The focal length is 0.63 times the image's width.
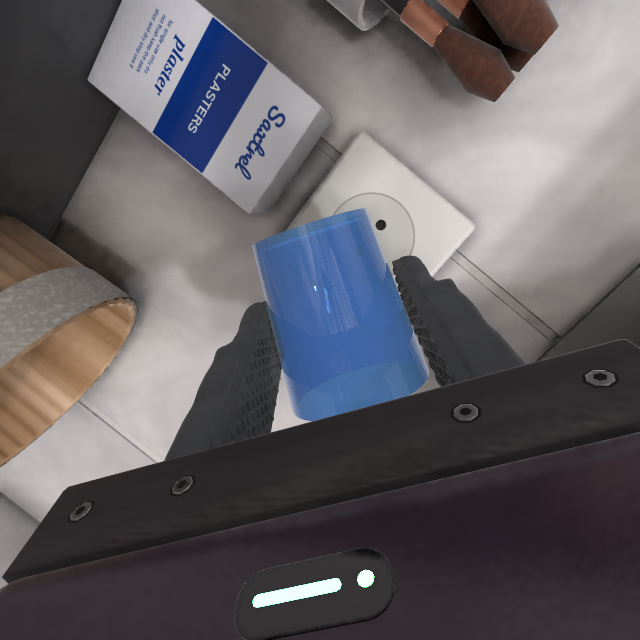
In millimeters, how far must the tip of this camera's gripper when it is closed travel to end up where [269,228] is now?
92

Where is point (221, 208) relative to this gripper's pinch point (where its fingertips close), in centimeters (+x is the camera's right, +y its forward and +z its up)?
(-6.8, 7.0, 6.2)

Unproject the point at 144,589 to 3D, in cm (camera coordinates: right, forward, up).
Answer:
(-2.4, 5.5, -3.6)

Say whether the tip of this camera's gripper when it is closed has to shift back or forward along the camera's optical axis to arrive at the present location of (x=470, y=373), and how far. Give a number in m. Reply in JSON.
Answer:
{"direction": "back", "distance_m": 0.094}

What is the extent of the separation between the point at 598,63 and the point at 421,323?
0.190 meters

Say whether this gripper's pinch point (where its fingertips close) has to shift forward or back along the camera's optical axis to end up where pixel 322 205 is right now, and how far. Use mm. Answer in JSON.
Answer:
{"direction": "forward", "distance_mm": 51}

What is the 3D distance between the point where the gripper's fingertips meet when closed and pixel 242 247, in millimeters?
100

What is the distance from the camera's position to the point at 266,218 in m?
0.252

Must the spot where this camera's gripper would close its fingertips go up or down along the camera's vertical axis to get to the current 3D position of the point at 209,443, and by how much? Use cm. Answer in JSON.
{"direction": "down", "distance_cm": 3.7}

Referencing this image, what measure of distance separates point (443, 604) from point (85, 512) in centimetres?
6.5

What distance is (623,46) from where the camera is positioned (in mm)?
205

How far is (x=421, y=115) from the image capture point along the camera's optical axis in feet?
0.741

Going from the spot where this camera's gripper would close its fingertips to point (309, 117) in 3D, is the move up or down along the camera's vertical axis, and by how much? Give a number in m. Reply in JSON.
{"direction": "up", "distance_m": 0.090}

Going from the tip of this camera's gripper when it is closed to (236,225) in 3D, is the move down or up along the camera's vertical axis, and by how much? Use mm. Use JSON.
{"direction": "up", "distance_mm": 52}

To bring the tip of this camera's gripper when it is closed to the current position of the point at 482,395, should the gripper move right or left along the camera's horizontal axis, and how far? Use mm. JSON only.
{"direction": "right", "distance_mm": 20}

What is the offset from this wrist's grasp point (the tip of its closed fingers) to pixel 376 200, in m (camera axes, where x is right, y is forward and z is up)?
(0.024, 0.046, 0.060)

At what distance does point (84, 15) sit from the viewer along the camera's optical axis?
190 mm

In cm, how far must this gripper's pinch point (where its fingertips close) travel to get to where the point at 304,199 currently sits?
9.1

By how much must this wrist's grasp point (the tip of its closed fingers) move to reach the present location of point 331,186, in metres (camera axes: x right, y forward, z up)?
(-0.001, 0.048, 0.069)

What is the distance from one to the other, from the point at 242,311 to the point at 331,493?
0.712 ft
